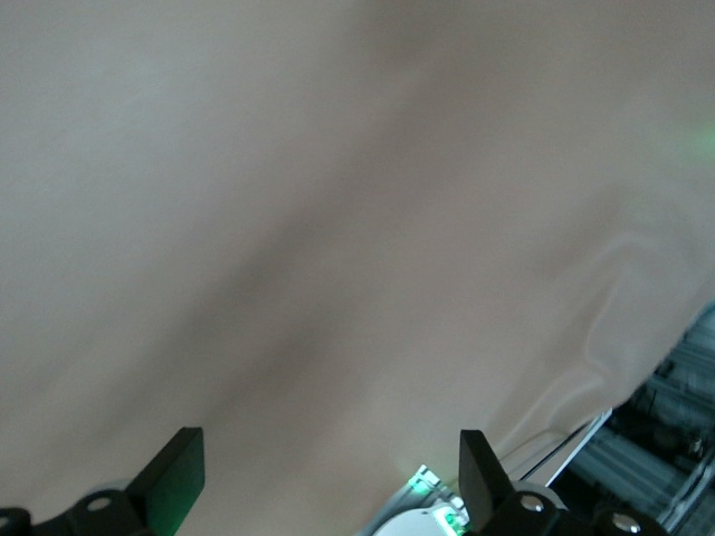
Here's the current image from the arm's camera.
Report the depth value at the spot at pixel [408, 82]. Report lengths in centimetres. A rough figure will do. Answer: 50
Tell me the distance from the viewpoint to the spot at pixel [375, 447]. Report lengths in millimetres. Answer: 601
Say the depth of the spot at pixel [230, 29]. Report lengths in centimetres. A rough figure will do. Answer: 42
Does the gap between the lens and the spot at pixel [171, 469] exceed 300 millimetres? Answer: No.
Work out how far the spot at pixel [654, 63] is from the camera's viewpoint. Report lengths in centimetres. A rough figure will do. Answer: 65
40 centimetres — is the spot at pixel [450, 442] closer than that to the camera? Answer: No.
